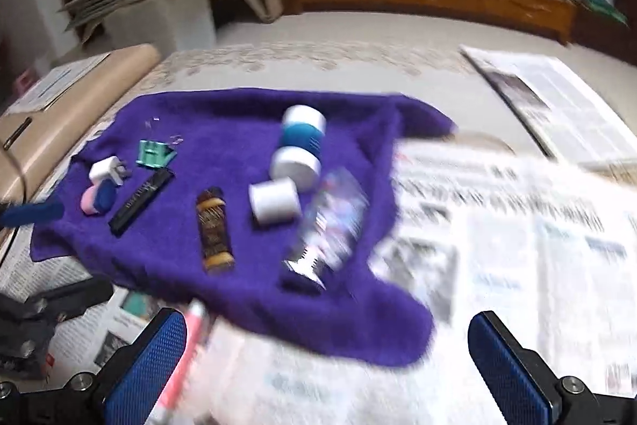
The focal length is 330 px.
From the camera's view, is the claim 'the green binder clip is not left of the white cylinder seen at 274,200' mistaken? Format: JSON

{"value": "yes"}

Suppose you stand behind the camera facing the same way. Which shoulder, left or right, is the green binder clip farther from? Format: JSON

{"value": "right"}

